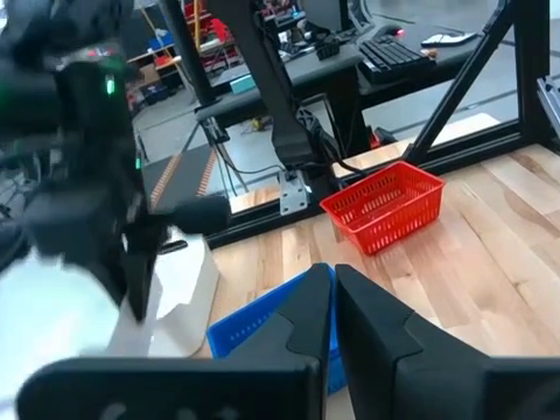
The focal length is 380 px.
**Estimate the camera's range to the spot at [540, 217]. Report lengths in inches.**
18.1 in

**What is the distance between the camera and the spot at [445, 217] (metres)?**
0.528 m

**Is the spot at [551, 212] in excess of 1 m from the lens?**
No

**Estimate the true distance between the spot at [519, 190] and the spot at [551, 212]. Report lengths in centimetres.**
6.3 cm

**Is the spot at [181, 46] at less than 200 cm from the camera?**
Yes

